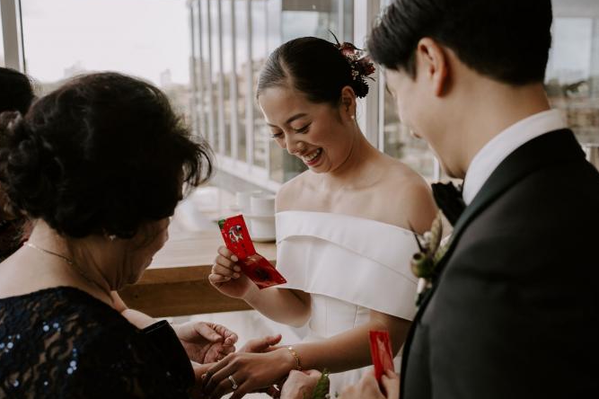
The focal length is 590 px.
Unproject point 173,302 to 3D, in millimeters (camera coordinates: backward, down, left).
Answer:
(-2391, 421, 514)

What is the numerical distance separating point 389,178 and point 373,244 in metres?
0.20

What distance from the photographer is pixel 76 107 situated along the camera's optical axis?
0.90 meters

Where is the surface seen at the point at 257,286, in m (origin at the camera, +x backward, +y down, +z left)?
(-1.87, 0.28, 0.13)

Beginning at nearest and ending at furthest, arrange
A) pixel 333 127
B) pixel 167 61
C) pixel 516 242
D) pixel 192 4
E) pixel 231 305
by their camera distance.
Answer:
pixel 516 242, pixel 333 127, pixel 231 305, pixel 167 61, pixel 192 4

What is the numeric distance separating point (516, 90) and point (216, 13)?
6.48 metres

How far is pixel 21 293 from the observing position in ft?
2.92

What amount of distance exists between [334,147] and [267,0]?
3.30m

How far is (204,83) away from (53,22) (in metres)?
5.66

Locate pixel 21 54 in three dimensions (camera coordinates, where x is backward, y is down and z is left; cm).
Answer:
(-271, -66, 127)

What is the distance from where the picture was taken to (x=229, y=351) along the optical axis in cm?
164

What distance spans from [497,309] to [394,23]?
0.45 metres

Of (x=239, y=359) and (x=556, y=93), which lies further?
(x=556, y=93)

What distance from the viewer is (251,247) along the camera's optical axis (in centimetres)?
172

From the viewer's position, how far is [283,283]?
5.74ft

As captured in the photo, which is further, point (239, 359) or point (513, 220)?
point (239, 359)

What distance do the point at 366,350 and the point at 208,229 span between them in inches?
66.3

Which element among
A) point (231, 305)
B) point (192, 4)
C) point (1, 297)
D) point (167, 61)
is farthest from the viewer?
point (192, 4)

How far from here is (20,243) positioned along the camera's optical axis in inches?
57.9

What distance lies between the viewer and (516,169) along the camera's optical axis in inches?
30.5

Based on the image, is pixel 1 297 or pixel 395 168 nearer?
pixel 1 297

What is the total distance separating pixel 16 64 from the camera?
8.83 feet

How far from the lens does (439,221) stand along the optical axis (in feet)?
3.31
